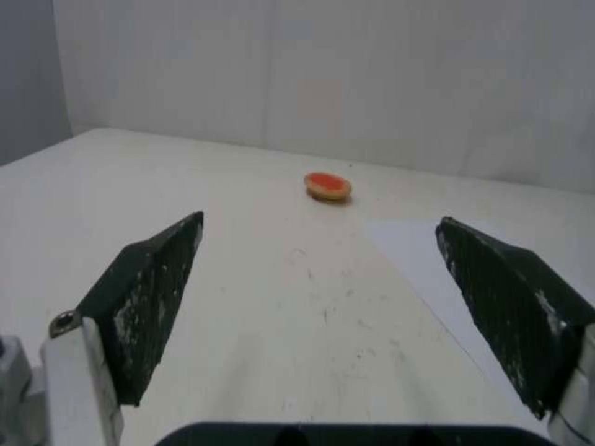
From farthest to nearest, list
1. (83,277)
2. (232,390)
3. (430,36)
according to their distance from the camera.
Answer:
(430,36) → (83,277) → (232,390)

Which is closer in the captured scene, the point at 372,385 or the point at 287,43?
the point at 372,385

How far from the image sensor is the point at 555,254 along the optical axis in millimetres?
407

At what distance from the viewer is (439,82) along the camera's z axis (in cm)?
60.2

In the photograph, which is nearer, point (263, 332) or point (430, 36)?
point (263, 332)

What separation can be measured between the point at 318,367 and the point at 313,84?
1.600ft

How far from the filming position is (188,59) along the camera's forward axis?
61.1cm

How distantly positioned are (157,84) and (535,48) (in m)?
0.753

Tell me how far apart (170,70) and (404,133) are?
19.57 inches

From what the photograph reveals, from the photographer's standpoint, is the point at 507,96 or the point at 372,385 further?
the point at 507,96

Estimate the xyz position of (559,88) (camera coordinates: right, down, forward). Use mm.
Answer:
(520, -200, 593)

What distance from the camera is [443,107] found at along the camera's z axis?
0.617m

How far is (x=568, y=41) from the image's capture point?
56.5 cm

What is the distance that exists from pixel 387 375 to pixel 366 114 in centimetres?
48.5

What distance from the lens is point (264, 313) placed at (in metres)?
0.274

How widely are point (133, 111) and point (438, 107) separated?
2.115 feet

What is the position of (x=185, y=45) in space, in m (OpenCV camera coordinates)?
(-0.226, -0.267, 0.603)

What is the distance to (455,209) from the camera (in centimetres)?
51.0

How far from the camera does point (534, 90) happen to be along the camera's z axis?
1.956ft

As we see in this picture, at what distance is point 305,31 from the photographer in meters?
0.584

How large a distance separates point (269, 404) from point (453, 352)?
15.7 centimetres

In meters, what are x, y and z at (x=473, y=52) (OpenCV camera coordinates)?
(0.342, -0.248, 0.582)

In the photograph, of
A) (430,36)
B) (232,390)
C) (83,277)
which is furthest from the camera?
(430,36)
